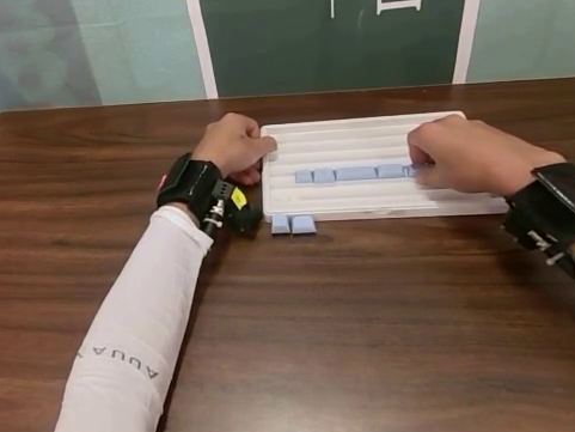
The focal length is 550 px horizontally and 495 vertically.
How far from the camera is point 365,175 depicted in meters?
0.600

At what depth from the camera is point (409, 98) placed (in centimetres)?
72.9

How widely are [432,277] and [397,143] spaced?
18.2 centimetres

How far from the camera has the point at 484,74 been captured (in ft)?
2.353

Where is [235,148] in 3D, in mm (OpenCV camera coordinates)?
(-53, -76, 563)

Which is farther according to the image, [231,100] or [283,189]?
[231,100]

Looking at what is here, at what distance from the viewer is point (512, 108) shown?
683 mm

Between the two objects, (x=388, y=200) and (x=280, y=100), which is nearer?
(x=388, y=200)

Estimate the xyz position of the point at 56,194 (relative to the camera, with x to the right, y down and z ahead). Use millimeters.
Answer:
(-271, -25, 618)

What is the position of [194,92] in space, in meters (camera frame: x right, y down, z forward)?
(-0.127, -0.188, 0.735)

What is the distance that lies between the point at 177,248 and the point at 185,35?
13.42 inches

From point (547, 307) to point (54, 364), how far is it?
41.0cm

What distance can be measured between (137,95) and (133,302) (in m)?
0.408

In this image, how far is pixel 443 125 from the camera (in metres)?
0.525

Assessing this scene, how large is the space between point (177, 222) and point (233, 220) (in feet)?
0.255

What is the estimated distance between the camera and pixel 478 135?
48.9 centimetres

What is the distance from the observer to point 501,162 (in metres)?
0.462

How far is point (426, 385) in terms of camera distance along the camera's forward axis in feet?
1.509

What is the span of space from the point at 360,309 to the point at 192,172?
19.4 cm

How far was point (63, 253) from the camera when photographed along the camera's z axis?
55.8cm

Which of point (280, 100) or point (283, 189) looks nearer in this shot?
point (283, 189)
